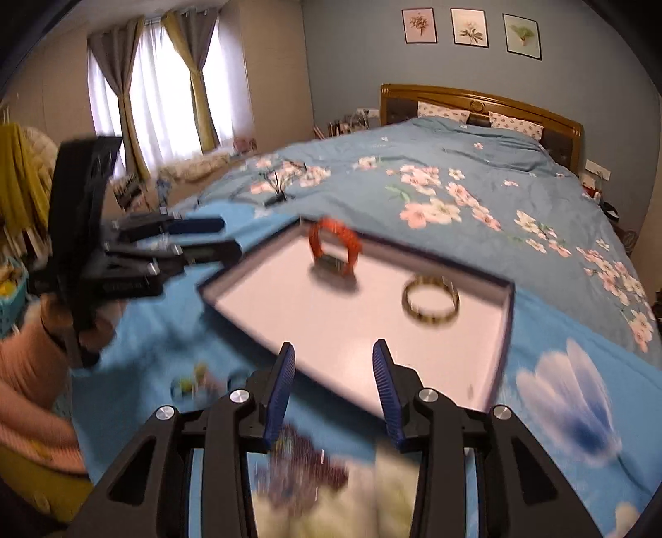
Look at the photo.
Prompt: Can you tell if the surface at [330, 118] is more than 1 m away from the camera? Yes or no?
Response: yes

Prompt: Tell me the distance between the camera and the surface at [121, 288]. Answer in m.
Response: around 0.1 m

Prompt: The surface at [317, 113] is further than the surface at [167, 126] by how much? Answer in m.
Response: around 0.8 m

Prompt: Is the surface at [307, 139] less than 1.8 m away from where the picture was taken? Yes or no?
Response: no

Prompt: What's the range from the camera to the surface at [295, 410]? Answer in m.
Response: around 0.2 m

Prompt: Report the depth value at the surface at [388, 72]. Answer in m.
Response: around 1.7 m

